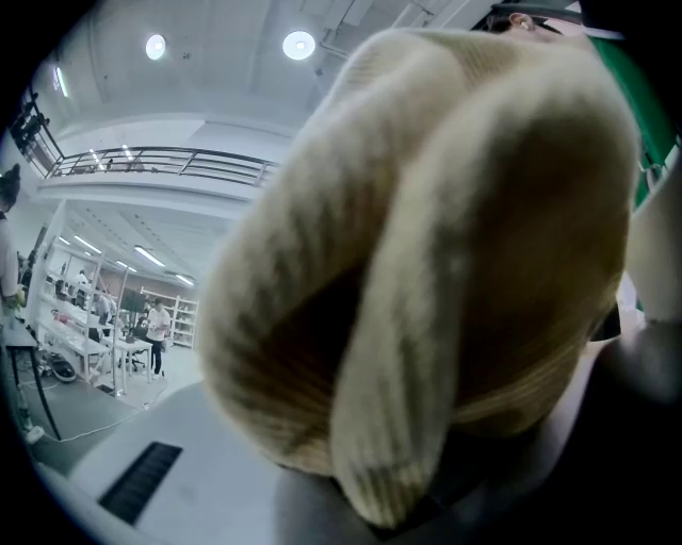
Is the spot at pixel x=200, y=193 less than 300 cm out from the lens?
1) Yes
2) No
1
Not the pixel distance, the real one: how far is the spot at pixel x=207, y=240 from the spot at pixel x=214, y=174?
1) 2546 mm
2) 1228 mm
2
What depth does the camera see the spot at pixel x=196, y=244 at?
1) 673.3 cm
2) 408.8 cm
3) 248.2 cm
3
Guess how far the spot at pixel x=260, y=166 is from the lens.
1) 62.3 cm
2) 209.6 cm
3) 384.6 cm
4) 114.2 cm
2
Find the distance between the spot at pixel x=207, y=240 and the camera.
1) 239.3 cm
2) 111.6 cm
1
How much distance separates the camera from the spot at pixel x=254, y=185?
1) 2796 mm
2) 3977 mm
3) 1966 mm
3
